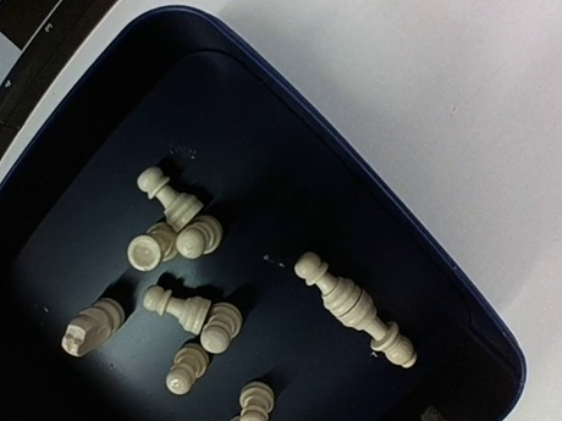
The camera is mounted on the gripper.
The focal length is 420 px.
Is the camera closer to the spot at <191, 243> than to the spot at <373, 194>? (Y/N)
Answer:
Y
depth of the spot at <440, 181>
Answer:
6.9 in
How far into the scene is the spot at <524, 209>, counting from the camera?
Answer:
6.9 in
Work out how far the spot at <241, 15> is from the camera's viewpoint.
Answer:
6.7 in
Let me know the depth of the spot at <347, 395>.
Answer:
7.2 in
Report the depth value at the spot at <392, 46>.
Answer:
6.7 in
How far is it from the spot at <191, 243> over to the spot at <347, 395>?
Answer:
4.1 in
